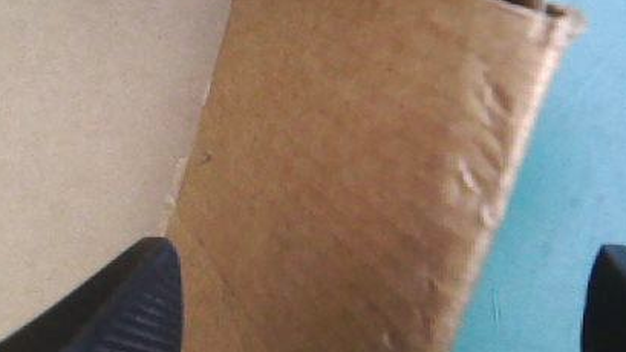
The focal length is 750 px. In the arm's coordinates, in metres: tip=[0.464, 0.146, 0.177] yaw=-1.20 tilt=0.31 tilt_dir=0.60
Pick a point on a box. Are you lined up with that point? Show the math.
Box: pixel (173, 20)
Going straight down, the gripper lands at: (382, 295)
Error right in the picture ≈ -0.062 m
Error up in the picture ≈ 0.047 m
Picture right, in the arm's axes = (cos(yaw), sin(yaw)) = (cos(-1.20), sin(-1.20)) = (0.362, -0.932)
Picture up, in the arm's axes = (-sin(yaw), cos(yaw)) = (0.932, 0.362)
Move = error right × picture right + error up × picture up = -0.062 × (0.362, -0.932) + 0.047 × (0.932, 0.362) = (0.021, 0.075) m
Target = tip + move = (0.464, 0.146) + (0.021, 0.075) = (0.485, 0.221) m
Distance to move = √(0.021² + 0.075²) = 0.078 m
Lined up (within 0.02 m)? 0.078 ≥ 0.02, so no
